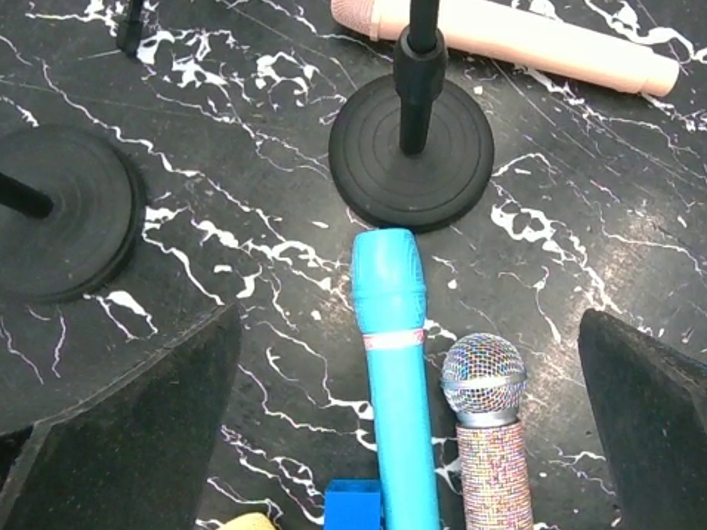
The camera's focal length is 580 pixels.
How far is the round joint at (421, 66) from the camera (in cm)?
27.3
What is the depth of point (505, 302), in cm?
38.2
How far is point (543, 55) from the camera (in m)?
0.378
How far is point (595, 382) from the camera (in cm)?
13.7
